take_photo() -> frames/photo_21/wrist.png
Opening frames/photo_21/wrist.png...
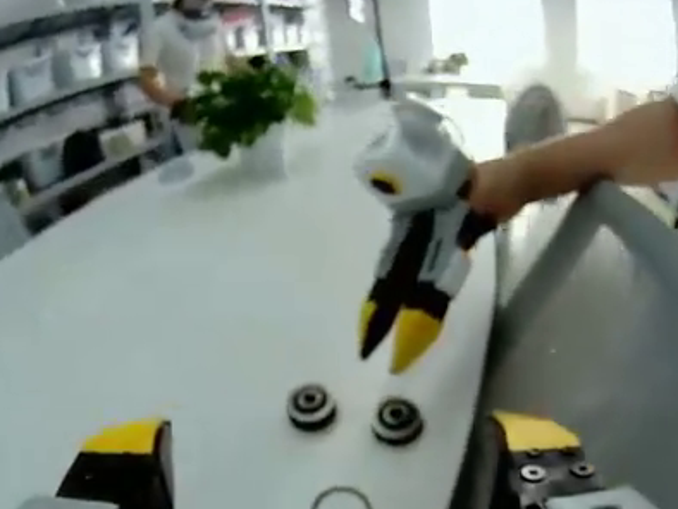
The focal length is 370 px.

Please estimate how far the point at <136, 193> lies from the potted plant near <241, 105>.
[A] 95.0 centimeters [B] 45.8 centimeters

[B] 45.8 centimeters

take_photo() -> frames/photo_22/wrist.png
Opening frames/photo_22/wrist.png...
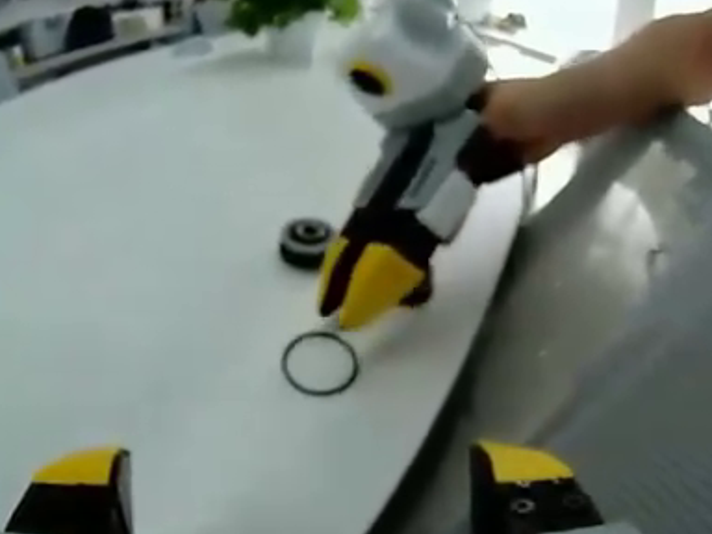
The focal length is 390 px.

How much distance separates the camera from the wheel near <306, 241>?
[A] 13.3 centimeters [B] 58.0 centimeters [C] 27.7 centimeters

[C] 27.7 centimeters

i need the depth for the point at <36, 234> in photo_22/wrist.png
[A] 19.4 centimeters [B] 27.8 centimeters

[B] 27.8 centimeters

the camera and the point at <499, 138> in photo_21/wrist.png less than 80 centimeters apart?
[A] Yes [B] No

[B] No

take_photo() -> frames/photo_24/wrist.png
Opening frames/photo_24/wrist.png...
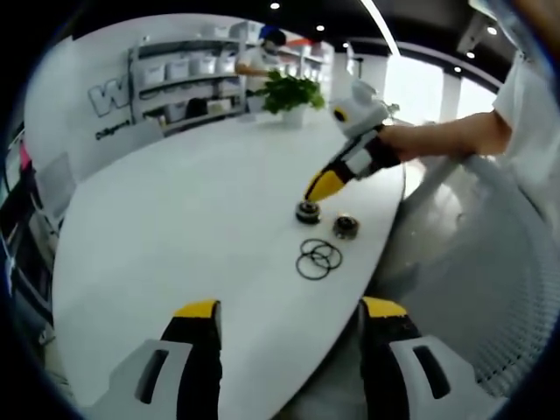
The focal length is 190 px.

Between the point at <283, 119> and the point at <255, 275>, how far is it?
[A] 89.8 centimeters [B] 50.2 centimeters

[A] 89.8 centimeters

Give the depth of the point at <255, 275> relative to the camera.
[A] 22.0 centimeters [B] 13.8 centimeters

[A] 22.0 centimeters

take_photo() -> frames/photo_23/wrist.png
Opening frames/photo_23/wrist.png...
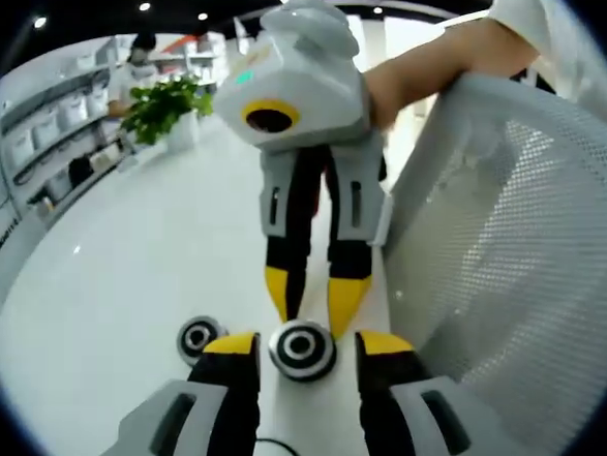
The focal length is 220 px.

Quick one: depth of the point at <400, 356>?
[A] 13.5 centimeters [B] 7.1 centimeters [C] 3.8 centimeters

[B] 7.1 centimeters

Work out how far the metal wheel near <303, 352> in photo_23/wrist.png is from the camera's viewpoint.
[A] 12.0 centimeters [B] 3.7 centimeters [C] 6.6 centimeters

[A] 12.0 centimeters

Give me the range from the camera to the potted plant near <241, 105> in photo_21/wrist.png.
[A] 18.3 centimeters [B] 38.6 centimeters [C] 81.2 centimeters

[C] 81.2 centimeters

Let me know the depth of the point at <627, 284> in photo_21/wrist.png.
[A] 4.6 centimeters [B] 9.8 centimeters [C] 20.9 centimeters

[C] 20.9 centimeters

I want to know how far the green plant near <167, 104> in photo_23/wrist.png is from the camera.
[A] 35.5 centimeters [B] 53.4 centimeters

[B] 53.4 centimeters

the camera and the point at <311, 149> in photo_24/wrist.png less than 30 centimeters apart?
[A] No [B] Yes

[A] No

